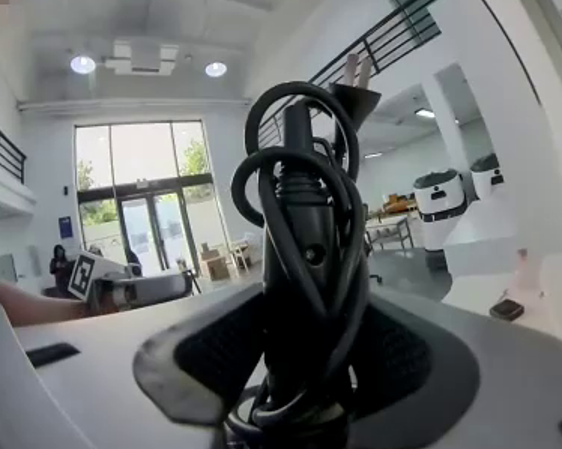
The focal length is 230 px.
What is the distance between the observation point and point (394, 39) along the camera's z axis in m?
2.529

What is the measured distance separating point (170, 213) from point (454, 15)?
6463 millimetres

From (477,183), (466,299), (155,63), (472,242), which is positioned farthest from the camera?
(155,63)

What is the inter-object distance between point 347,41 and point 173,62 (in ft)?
13.202

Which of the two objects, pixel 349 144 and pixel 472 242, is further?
pixel 472 242

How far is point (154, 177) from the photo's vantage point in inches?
221.26

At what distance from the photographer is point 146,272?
5.421 m

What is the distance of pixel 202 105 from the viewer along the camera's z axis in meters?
5.970

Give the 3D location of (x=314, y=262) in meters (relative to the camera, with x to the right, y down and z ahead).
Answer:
(0.013, 0.015, 0.088)

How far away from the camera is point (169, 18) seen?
366.5 centimetres

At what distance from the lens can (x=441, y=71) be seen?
2.091m

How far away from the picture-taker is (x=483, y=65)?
0.579 m

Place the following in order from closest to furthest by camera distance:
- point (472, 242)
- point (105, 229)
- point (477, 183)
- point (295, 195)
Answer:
point (295, 195) → point (472, 242) → point (477, 183) → point (105, 229)

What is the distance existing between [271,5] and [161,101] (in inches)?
150.47

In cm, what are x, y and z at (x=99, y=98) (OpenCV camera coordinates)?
(-459.1, -283.4, 431.9)

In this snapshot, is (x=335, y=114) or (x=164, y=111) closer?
(x=335, y=114)

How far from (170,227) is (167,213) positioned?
1.183 feet

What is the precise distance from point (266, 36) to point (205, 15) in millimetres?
1665

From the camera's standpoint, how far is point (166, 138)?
5.779 meters

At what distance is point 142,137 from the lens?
215.04 inches

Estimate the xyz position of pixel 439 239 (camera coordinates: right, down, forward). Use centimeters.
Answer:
(169.1, 22.6, 214.9)

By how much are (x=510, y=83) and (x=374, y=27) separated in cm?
337.9

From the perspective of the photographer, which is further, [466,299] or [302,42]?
[302,42]
